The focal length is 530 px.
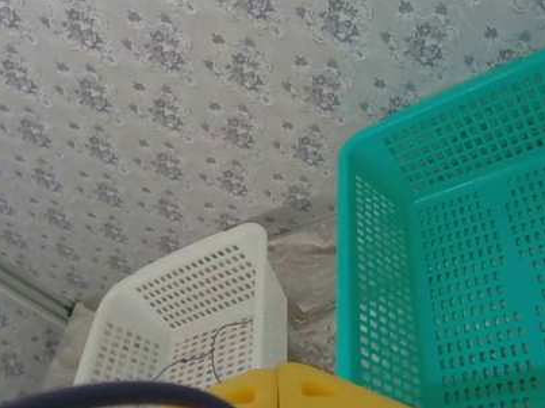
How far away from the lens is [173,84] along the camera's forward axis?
0.581 metres

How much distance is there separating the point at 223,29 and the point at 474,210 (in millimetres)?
320

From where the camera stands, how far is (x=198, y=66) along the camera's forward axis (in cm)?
56.1

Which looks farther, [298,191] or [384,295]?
[298,191]

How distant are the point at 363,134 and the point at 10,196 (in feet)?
1.712

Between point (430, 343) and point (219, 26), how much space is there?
36.7 centimetres

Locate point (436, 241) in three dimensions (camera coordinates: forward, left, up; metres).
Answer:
(0.561, -0.174, -0.039)

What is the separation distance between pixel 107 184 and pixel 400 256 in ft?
1.330

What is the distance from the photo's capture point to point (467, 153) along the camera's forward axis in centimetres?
56.4

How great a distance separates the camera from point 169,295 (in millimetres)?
682

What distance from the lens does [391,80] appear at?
0.547 meters

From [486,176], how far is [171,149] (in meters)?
0.370

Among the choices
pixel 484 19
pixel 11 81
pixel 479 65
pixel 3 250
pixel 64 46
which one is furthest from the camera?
pixel 3 250

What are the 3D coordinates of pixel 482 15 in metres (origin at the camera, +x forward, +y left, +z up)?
(0.483, -0.194, 0.175)

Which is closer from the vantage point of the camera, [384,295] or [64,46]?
[384,295]

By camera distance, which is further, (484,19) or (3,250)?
(3,250)

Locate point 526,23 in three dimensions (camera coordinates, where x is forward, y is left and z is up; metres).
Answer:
(0.483, -0.236, 0.168)

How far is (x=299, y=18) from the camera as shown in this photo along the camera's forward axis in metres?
0.506

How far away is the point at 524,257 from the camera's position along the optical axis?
493 millimetres

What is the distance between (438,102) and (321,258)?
23.4cm

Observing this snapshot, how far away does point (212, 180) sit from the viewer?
0.691 meters

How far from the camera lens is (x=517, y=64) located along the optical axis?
1.651 feet

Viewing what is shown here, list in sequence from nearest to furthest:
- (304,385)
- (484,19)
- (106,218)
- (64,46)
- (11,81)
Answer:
1. (304,385)
2. (484,19)
3. (64,46)
4. (11,81)
5. (106,218)
